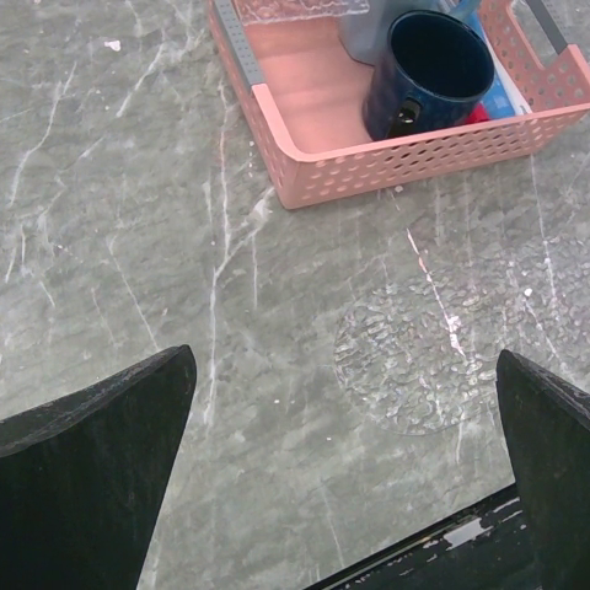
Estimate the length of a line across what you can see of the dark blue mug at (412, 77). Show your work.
True span ≈ 8.0 cm
Edge pixels: (378, 65), (477, 102)
Apparent span = √((477 − 378)² + (102 − 65)²) = 106 px
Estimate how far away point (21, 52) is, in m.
0.402
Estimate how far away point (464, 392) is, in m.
0.411
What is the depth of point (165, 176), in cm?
40.1
